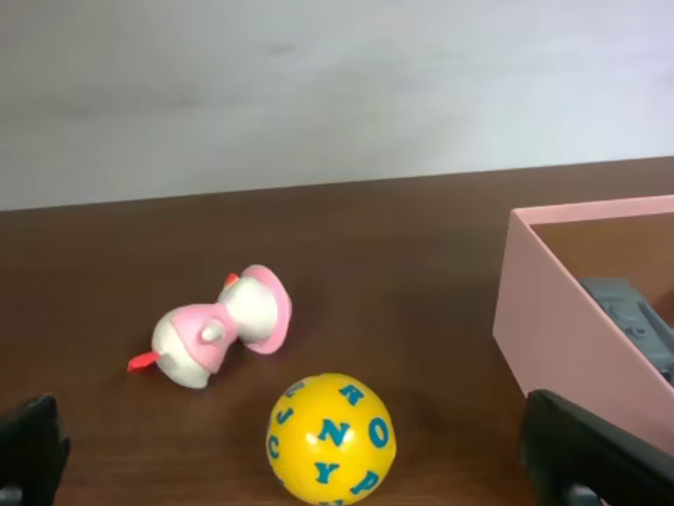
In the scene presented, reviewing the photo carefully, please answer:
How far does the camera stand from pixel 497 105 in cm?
58.2

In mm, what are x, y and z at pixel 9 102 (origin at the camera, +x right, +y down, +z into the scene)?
(-411, -189, 564)

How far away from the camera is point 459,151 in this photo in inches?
24.01

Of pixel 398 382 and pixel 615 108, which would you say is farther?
pixel 615 108

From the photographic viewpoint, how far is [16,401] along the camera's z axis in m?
0.331

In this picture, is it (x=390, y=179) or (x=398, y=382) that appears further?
(x=390, y=179)

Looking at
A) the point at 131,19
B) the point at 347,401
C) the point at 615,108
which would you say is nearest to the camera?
the point at 347,401

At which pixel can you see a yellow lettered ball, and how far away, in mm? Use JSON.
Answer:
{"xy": [331, 435], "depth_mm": 228}

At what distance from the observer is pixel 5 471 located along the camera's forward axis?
0.240 ft

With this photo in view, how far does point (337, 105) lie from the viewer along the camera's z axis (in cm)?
57.6

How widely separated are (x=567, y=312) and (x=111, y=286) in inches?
15.44

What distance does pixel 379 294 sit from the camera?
41.1 centimetres

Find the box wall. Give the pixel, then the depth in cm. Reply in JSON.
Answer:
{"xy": [568, 337], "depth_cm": 25.4}

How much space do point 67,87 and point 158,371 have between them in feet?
1.336

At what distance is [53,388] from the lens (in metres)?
0.340

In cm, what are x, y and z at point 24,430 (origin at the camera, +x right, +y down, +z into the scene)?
(-5.4, 3.1, 7.8)

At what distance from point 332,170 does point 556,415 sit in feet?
1.806

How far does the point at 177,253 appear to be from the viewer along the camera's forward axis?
1.638 feet

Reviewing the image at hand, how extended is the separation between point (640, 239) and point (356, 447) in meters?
0.236
